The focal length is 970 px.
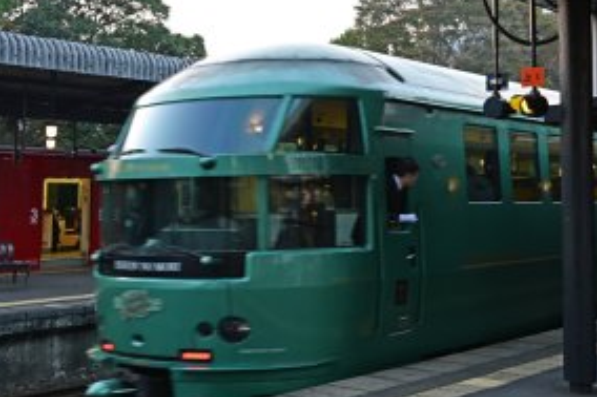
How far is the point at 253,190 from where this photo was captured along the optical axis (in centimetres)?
844

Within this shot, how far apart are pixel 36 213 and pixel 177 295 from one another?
16.2 meters

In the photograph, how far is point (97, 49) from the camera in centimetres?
2036

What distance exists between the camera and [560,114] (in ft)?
28.4

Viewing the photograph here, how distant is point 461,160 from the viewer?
10.5 meters

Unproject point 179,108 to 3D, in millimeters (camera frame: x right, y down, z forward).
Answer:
(-1114, -853, 9124)

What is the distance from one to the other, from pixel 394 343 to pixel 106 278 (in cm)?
278

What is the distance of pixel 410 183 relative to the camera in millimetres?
9436

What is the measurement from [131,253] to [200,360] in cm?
119

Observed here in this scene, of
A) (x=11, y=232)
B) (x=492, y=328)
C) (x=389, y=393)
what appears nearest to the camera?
(x=389, y=393)

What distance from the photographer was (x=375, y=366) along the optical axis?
362 inches

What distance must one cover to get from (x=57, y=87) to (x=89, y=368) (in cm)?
846

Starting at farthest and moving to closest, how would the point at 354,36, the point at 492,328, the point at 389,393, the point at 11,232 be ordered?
the point at 354,36
the point at 11,232
the point at 492,328
the point at 389,393

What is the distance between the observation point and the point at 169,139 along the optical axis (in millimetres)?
9009

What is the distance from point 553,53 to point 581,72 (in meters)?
40.9

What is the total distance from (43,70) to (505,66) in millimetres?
31754

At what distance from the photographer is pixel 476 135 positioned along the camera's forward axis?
1089 cm

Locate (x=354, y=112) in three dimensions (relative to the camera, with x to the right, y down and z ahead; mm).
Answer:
(527, -814, 9083)

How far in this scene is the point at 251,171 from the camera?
27.6 feet

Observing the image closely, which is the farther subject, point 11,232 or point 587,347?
point 11,232

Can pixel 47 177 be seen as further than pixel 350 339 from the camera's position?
Yes

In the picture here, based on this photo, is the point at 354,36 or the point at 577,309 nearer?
the point at 577,309

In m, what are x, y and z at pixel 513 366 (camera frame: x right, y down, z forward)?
(2.07, 1.61, 9.35)
